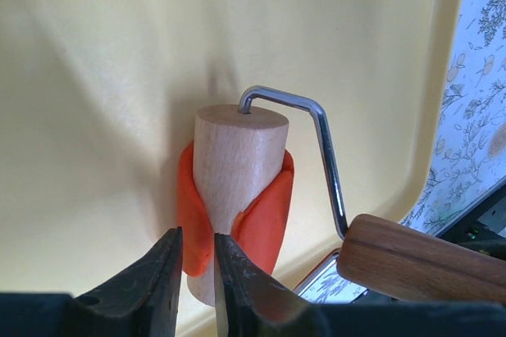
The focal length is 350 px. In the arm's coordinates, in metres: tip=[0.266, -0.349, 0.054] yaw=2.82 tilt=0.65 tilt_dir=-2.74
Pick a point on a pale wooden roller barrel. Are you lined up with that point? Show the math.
Pale wooden roller barrel: at (239, 138)
Spot straight below the gripper: (178, 222)
Gap right in the picture ≈ 0.017 m
Gap up in the picture ≈ 0.043 m
Picture right, in the arm's axes = (cos(yaw), sin(yaw)) = (cos(2.82), sin(2.82)) = (-0.949, 0.316)
Picture up, in the arm's axes = (-sin(yaw), cos(yaw)) = (-0.316, -0.949)
Move = gap right · picture right + gap up · picture up = 0.017 · (-0.949, 0.316) + 0.043 · (-0.316, -0.949) = (-0.030, -0.035) m
New position = tip + move = (0.266, -0.349) + (-0.030, -0.035) = (0.236, -0.384) m
Distance to move = √((-0.030)² + (-0.035)²) = 0.046 m
Lined up (within 0.02 m)? 0.046 ≥ 0.02, so no
